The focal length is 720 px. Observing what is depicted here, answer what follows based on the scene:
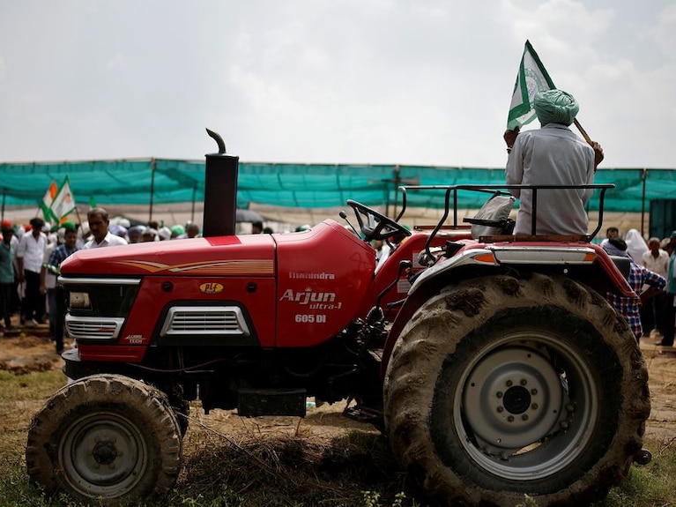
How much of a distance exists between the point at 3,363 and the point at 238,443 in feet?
19.5

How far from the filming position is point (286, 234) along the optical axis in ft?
16.0

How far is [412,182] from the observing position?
15095 mm

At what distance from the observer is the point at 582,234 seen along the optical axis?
4.38 m

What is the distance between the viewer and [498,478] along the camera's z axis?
3985mm

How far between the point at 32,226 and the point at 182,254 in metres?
10.2

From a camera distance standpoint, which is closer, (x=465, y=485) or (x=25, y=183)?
(x=465, y=485)

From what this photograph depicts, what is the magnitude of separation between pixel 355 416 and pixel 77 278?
1967 millimetres

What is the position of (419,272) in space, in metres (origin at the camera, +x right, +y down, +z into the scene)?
(0.54, 0.13, 4.83)

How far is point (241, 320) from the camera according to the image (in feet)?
14.7

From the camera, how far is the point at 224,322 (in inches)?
176

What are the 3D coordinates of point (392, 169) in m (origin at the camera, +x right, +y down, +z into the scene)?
(1.15, -1.76, 15.13)

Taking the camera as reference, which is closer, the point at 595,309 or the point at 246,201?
the point at 595,309

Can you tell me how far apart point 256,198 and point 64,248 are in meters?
9.32

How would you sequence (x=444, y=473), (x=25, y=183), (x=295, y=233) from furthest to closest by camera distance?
(x=25, y=183) → (x=295, y=233) → (x=444, y=473)

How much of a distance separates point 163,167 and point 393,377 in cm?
1252

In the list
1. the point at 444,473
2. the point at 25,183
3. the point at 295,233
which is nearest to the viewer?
the point at 444,473

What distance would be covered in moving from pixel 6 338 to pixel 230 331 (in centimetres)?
946

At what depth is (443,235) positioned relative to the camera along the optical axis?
5.57 meters

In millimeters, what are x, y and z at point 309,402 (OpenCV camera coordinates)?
(-277, 1465, 7086)

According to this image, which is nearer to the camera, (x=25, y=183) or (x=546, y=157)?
(x=546, y=157)

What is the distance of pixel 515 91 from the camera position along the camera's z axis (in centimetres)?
588

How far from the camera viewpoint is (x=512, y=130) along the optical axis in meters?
5.06
